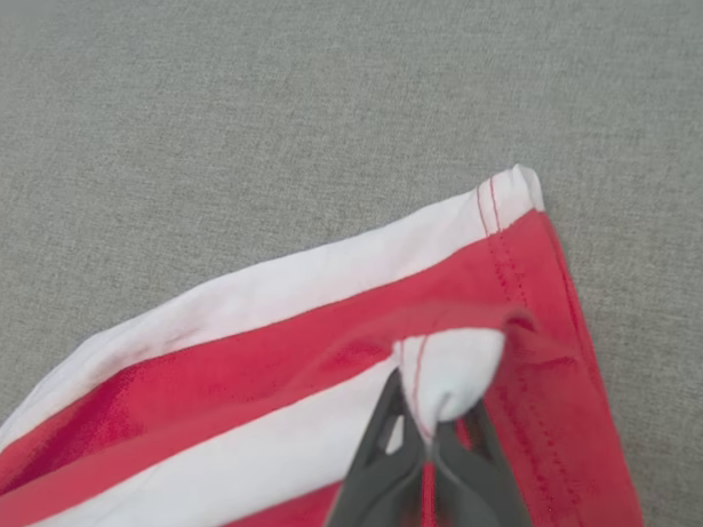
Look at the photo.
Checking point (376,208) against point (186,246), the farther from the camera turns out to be point (186,246).
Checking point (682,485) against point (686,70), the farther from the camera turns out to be point (686,70).
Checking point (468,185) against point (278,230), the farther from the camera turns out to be point (278,230).
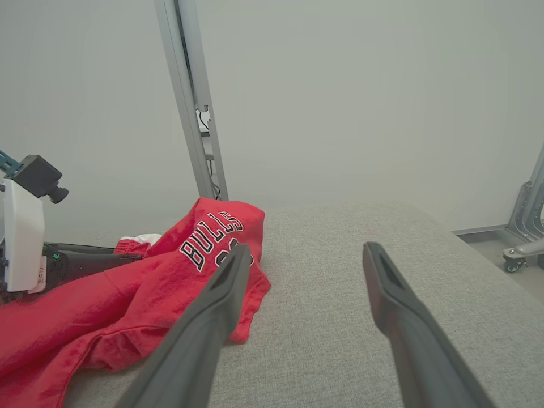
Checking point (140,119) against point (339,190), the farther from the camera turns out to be point (339,190).
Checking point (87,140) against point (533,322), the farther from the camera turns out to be point (87,140).
